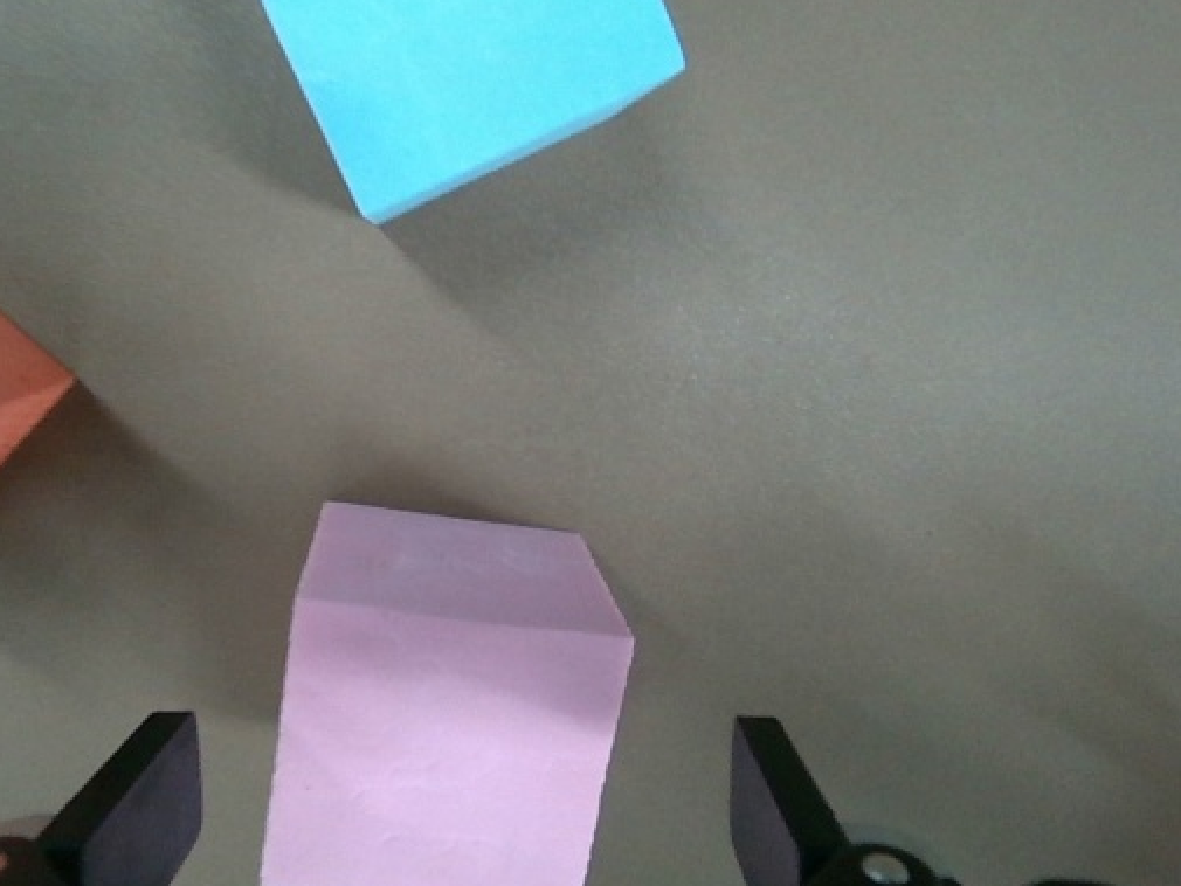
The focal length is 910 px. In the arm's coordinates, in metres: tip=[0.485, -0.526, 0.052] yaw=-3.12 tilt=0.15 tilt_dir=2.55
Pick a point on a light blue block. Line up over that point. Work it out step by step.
Light blue block: pixel (464, 8)
Spot straight below the gripper: (464, 761)
Gap right in the picture ≈ 0.003 m
Gap up in the picture ≈ 0.130 m
Picture right, in the arm's axes = (cos(yaw), sin(yaw)) = (cos(-3.12), sin(-3.12)) = (-1.000, -0.022)
Picture up, in the arm's axes = (-sin(yaw), cos(yaw)) = (0.022, -1.000)
Move = gap right · picture right + gap up · picture up = 0.003 · (-1.000, -0.022) + 0.130 · (0.022, -1.000) = (0.000, -0.130) m
Target = tip + move = (0.485, -0.526) + (0.000, -0.130) = (0.485, -0.656) m
Distance to move = √(0.000² + (-0.130)²) = 0.130 m
Lined up before moving (within 0.02 m)? 0.130 ≥ 0.02, so no
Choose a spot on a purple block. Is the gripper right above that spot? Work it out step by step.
Purple block: pixel (459, 655)
Spot straight below the gripper: (464, 761)
Gap right in the picture ≈ -0.001 m
Gap up in the picture ≈ 0.021 m
Picture right, in the arm's axes = (cos(yaw), sin(yaw)) = (cos(-3.12), sin(-3.12)) = (-1.000, -0.022)
Picture up, in the arm's axes = (-sin(yaw), cos(yaw)) = (0.022, -1.000)
Move = gap right · picture right + gap up · picture up = -0.001 · (-1.000, -0.022) + 0.021 · (0.022, -1.000) = (0.001, -0.021) m
Target = tip + move = (0.485, -0.526) + (0.001, -0.021) = (0.486, -0.547) m
Distance to move = √(0.001² + (-0.021)²) = 0.021 m
Lined up (within 0.02 m)? 0.021 ≥ 0.02, so no
